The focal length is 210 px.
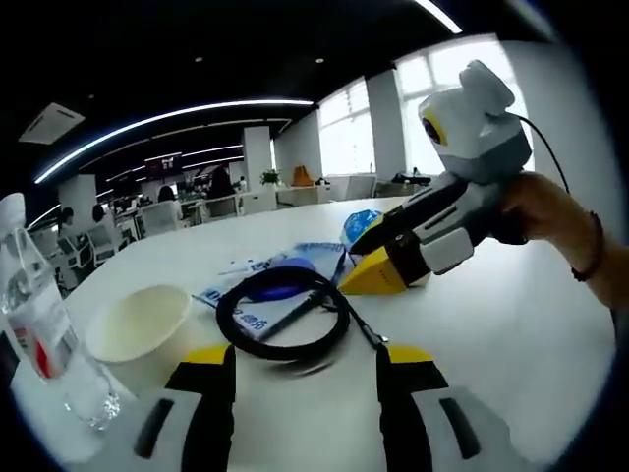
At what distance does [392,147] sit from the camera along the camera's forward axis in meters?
2.654

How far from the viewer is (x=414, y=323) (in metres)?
0.180

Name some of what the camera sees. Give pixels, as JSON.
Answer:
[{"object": "white counter", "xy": [491, 324]}, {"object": "clear water bottle", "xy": [39, 324]}, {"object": "coiled black cable", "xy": [283, 317]}, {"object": "paper cup", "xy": [141, 324]}]

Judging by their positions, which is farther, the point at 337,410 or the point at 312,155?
the point at 312,155

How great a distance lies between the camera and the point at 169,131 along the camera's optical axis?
139.04 inches

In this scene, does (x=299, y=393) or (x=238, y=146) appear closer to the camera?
(x=299, y=393)

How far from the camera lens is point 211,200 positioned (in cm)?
247.4

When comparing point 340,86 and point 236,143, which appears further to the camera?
point 236,143

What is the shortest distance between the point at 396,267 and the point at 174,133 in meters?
5.677

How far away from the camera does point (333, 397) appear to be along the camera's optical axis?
0.387 ft

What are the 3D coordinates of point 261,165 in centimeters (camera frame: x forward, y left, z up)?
(508.1, 130.9, 221.6)

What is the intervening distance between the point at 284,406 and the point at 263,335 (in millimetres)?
70

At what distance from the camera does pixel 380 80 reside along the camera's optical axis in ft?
7.812

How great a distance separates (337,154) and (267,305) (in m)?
4.225

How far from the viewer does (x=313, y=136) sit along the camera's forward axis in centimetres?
444.5

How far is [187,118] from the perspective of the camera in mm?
3396

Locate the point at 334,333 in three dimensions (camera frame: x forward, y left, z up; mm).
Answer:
(161, -19, -68)

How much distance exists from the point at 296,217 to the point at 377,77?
3.370 m
